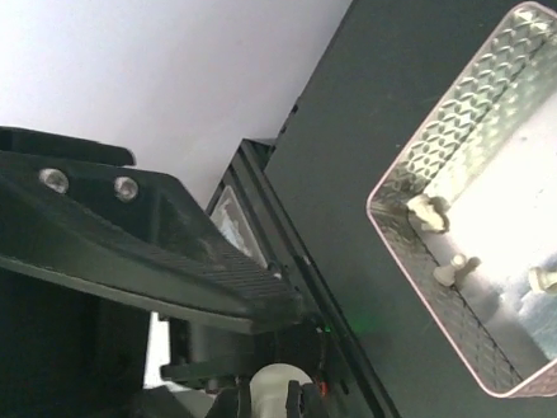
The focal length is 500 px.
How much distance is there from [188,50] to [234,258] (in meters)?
0.512

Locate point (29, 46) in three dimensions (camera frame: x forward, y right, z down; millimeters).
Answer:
(510, -259, -169)

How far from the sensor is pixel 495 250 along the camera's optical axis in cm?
34.1

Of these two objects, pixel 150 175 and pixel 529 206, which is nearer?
pixel 150 175

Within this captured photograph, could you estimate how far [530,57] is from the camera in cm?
34.3

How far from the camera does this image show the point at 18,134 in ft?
0.438

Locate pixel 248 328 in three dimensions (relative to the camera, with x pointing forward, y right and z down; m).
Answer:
(0.086, -0.005, 0.021)

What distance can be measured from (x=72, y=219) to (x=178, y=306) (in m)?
0.029

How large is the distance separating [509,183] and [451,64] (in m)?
0.119

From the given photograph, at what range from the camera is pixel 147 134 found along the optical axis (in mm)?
624

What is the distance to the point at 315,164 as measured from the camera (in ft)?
1.751

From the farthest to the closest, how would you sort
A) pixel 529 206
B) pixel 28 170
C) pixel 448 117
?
pixel 448 117
pixel 529 206
pixel 28 170

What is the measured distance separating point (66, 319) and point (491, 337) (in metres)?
0.285

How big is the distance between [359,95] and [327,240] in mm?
144

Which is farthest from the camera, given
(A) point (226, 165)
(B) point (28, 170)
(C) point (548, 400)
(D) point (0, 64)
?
(A) point (226, 165)

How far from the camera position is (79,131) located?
59.1 cm

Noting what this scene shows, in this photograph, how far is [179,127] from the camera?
0.632 metres

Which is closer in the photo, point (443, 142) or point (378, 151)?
point (443, 142)

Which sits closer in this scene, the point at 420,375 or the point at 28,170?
the point at 28,170

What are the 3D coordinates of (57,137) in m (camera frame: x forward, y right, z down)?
(0.144, -0.065, -0.021)

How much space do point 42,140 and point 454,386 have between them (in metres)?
0.318

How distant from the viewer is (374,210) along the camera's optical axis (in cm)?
38.3

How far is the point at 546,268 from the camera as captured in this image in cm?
31.2
